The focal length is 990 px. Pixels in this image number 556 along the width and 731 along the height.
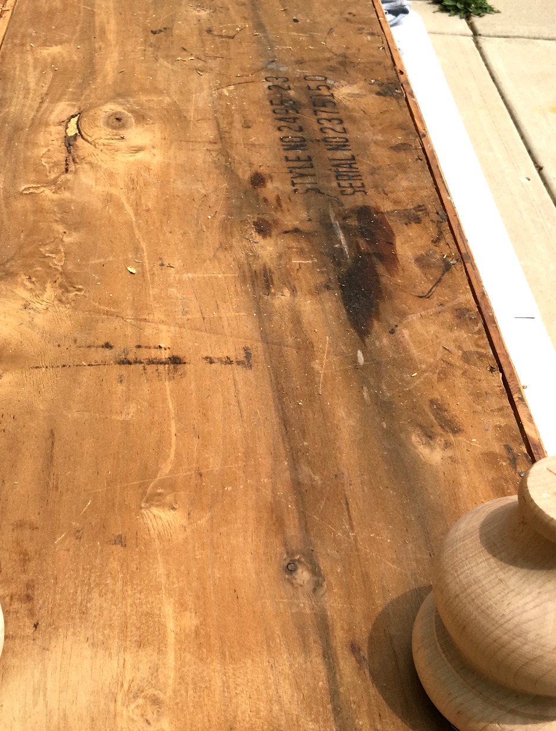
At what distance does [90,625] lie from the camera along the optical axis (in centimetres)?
100

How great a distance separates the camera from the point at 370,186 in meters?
1.67

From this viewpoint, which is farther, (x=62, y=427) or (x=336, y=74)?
(x=336, y=74)

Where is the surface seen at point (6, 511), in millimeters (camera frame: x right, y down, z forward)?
(-306, 164, 1099)

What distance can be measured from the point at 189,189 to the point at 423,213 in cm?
38

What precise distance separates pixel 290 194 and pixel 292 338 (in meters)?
0.36

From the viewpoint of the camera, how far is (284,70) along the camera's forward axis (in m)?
1.96

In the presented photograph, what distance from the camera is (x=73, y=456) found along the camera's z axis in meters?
1.17

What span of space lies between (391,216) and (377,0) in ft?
2.77

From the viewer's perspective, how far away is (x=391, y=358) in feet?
4.43

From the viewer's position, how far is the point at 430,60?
329 centimetres

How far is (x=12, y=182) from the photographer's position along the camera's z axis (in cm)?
160

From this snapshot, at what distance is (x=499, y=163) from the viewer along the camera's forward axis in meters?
3.06

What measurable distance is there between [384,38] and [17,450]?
1.31 meters

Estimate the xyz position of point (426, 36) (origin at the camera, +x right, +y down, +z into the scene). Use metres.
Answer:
(0.50, -1.12, 3.44)

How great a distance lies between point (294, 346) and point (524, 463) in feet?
1.12

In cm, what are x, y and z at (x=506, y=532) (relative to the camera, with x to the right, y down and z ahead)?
(20, 15, 88)

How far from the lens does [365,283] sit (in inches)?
57.9

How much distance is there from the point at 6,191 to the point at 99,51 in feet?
1.74

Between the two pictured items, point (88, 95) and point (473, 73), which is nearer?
point (88, 95)

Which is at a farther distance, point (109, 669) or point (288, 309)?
point (288, 309)

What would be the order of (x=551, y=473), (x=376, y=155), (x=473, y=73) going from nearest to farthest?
(x=551, y=473), (x=376, y=155), (x=473, y=73)

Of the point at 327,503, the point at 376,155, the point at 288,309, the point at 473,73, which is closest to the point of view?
the point at 327,503
